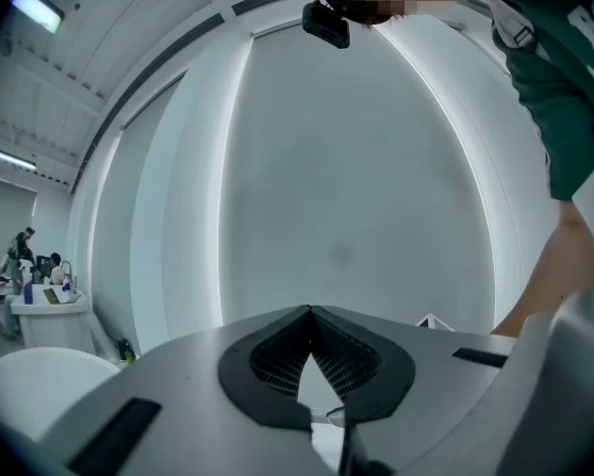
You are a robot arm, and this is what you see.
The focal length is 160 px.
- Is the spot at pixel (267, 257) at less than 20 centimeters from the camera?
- no
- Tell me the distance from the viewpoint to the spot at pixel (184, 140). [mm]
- approximately 366 millimeters
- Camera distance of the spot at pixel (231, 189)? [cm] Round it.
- approximately 46 centimeters
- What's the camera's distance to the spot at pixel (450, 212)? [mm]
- approximately 278 millimeters
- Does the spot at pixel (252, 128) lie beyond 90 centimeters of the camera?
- no
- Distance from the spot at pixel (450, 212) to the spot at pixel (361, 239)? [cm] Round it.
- approximately 23 centimeters
